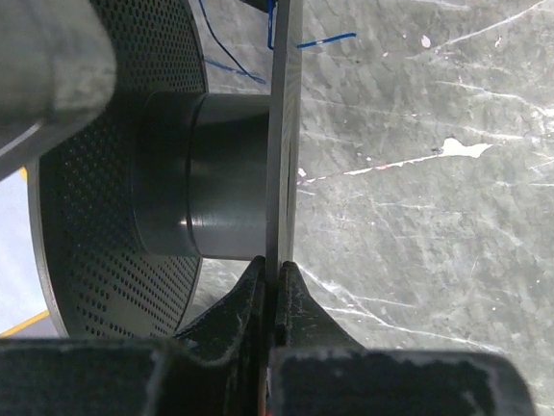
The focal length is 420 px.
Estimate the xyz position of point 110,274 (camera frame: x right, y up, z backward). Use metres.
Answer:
(-0.061, -0.025, -0.154)

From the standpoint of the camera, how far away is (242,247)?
182mm

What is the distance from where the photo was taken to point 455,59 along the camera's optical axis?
11.33 inches

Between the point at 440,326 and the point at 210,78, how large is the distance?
0.309m

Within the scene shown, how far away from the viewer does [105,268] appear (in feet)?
0.498

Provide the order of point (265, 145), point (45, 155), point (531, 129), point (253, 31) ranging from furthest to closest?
point (253, 31) → point (531, 129) → point (265, 145) → point (45, 155)

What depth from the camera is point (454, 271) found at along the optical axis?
356 millimetres

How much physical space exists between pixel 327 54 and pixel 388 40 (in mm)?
46

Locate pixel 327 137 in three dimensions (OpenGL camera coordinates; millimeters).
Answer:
(42, 59, -346)

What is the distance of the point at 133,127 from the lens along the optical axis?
16.7 centimetres

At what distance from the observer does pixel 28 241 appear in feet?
1.535

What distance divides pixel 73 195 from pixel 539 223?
324 mm

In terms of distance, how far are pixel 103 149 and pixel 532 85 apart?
0.907 feet

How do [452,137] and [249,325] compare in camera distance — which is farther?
[452,137]

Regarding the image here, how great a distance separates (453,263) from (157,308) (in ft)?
0.873

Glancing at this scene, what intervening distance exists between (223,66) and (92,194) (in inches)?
9.35

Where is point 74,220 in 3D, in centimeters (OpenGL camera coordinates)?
(-6.5, -0.4, -13.5)

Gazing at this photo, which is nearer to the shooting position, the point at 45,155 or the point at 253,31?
the point at 45,155

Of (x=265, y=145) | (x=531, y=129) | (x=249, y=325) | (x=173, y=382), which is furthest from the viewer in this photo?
(x=531, y=129)

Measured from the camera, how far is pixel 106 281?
0.500 feet

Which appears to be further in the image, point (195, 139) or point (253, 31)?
point (253, 31)

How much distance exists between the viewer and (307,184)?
1.217 feet

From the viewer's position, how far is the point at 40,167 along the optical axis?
118 mm
